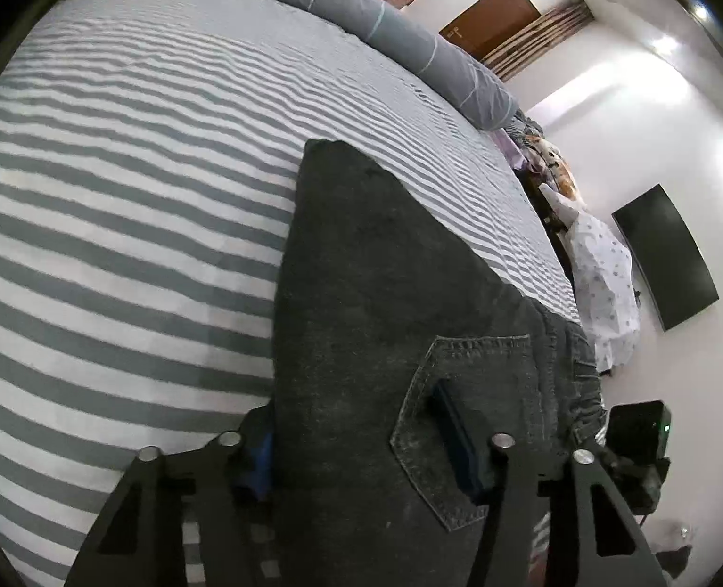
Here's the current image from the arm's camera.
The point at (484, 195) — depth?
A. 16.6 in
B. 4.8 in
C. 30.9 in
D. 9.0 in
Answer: A
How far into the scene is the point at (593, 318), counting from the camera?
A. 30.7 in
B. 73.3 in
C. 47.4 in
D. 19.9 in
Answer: C
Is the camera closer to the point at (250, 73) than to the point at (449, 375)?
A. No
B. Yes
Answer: A
